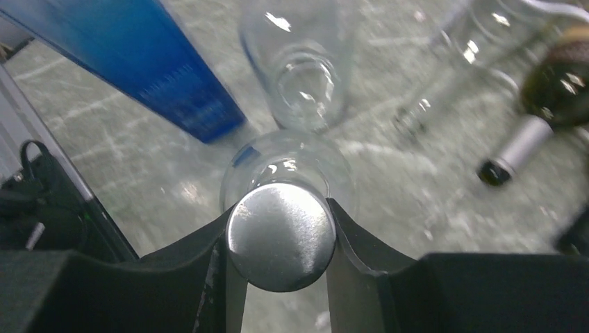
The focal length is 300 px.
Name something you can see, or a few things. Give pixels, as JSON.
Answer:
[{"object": "wine bottle", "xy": [305, 156]}]

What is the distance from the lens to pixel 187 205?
1.122 feet

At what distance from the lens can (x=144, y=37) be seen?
6.97 inches

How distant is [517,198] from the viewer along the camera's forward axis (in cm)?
31.6

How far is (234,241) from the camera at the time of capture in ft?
0.306

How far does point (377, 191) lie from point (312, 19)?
19.3cm

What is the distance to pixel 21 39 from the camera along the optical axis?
1.316 ft

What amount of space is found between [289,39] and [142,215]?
0.260 m

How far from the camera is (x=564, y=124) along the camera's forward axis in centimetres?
27.5

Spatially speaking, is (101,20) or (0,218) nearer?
(101,20)

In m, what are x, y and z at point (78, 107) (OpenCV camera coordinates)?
(-0.279, -0.073, 0.376)

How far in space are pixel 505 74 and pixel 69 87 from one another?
1.749ft

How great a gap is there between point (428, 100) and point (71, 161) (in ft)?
1.357

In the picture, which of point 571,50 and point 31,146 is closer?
point 571,50

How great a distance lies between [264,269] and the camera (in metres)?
0.093

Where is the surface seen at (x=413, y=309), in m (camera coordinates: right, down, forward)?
(0.014, 0.018, 0.037)

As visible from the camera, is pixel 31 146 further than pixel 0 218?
Yes

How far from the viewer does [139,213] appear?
345mm
